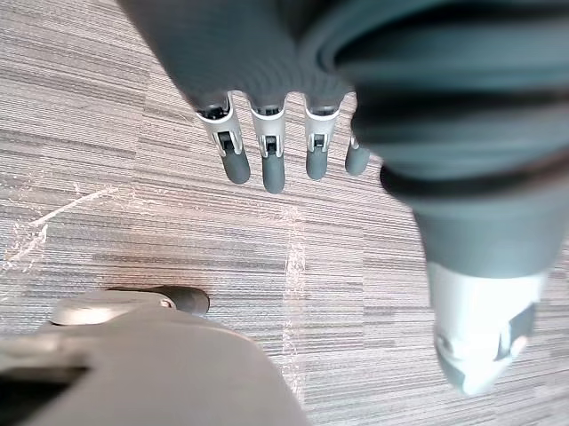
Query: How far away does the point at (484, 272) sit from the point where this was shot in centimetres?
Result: 6.0 centimetres
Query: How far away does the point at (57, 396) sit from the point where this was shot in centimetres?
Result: 11.7 centimetres
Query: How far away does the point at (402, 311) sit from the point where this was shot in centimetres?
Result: 69.5 centimetres
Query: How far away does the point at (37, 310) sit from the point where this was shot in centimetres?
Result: 43.5 centimetres
